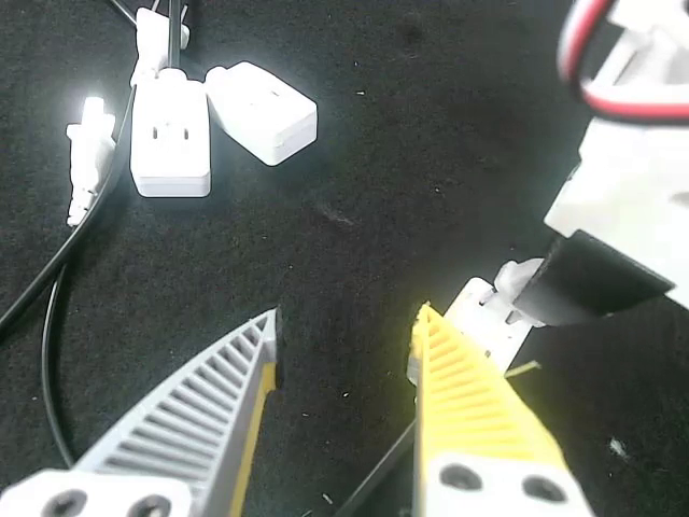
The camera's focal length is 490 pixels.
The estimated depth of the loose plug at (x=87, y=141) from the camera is 20.2 cm.
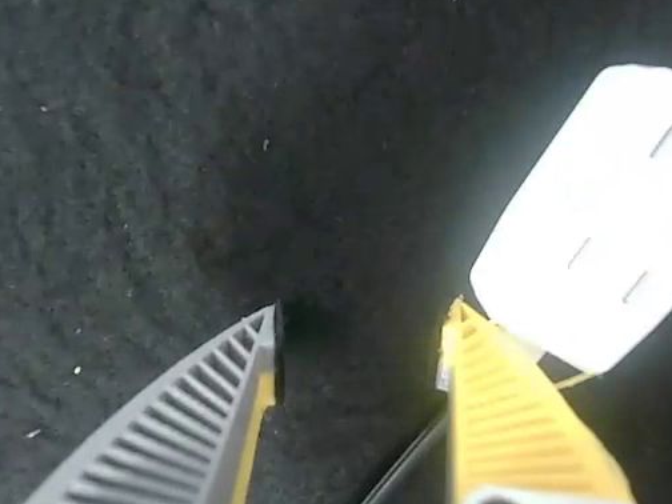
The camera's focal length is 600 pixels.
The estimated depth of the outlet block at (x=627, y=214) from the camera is 11.3 cm.
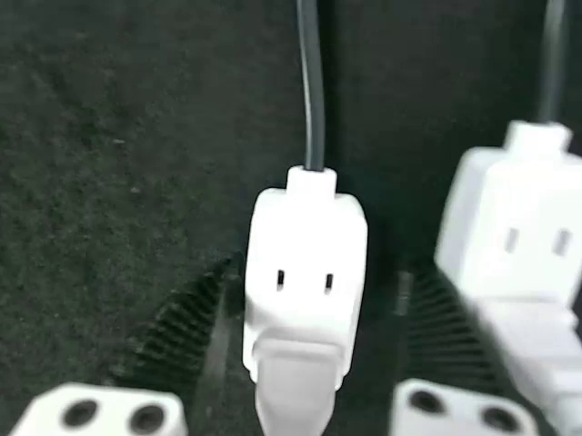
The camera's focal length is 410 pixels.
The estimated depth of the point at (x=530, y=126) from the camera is 9.8 cm.
